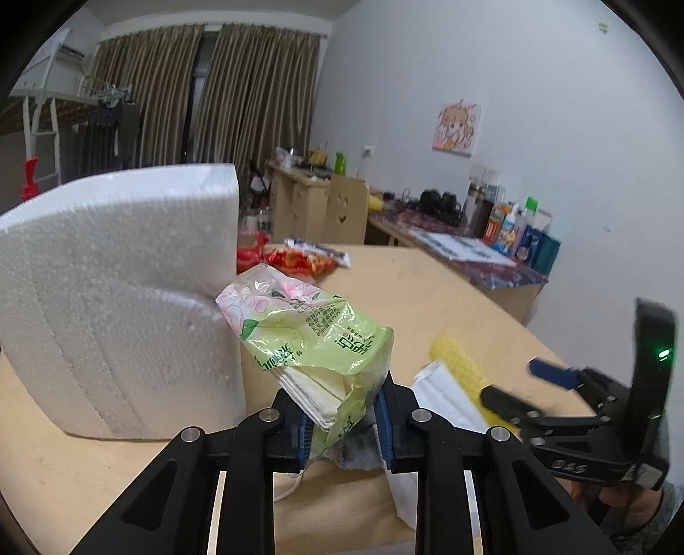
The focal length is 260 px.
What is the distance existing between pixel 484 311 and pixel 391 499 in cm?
35.8

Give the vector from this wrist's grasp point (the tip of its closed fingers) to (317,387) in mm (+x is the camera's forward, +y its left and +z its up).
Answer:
(-57, 7, 9)

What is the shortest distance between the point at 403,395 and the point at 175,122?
3709 millimetres

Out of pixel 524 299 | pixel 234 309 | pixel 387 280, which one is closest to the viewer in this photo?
pixel 234 309

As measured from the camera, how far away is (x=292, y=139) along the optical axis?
117.09 inches

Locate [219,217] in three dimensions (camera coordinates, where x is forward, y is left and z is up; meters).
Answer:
(0.084, 0.045, 0.029)

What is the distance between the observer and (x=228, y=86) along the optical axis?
2223 mm

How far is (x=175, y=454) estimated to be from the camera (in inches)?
2.03

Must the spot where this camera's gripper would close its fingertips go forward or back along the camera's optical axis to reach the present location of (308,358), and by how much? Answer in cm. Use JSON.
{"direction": "back", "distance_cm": 5.3}

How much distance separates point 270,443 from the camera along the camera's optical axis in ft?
0.218

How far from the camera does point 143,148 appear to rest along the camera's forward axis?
216.7 centimetres

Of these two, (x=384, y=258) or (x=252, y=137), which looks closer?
(x=384, y=258)

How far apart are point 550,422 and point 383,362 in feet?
0.394

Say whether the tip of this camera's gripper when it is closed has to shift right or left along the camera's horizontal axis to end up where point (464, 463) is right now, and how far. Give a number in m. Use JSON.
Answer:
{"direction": "right", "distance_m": 0.036}

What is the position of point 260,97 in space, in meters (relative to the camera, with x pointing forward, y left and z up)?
(2.498, 1.051, 2.530)

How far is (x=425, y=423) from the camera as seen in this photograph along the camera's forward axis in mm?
70

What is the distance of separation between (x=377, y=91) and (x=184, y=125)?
2.410 meters

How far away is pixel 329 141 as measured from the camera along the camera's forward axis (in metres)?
2.474

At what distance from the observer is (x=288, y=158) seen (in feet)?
7.582

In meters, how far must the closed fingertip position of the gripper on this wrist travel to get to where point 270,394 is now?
0.099

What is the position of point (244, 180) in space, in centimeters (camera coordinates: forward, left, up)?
(279.8, 119.9, 140.8)

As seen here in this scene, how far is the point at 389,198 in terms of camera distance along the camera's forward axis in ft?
4.188

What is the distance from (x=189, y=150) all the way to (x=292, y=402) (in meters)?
3.747

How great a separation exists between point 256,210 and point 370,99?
160.7cm

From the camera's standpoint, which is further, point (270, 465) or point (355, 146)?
point (355, 146)

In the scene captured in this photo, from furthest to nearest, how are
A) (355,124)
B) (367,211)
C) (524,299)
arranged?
(355,124)
(367,211)
(524,299)

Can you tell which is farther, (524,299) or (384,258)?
(524,299)
